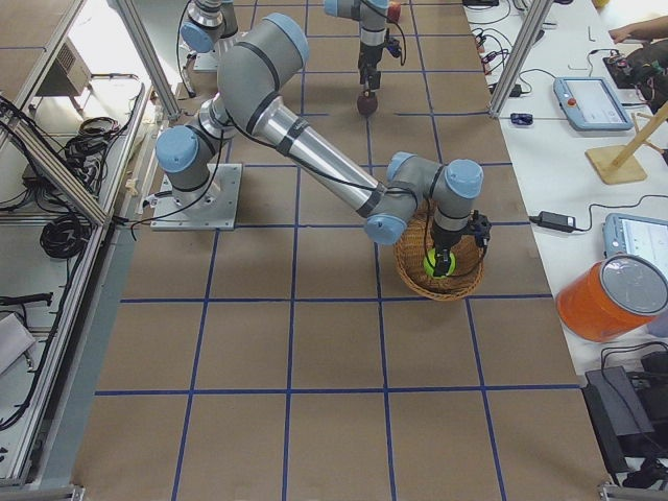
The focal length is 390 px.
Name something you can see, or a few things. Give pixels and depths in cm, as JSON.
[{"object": "black power adapter", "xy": [549, 220], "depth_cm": 125.4}, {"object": "orange plastic bucket", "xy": [613, 296], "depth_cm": 92.0}, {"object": "aluminium frame post", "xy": [535, 22], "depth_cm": 109.8}, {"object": "wooden stand", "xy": [615, 165], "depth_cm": 137.1}, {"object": "blue teach pendant tablet", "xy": [589, 104], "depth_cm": 152.0}]
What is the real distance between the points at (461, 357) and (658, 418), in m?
0.448
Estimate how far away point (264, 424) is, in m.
0.910
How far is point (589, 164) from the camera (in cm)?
139.2
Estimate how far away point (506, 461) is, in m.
0.866
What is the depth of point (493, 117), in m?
1.396
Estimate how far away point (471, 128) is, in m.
1.386
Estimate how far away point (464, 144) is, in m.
1.346
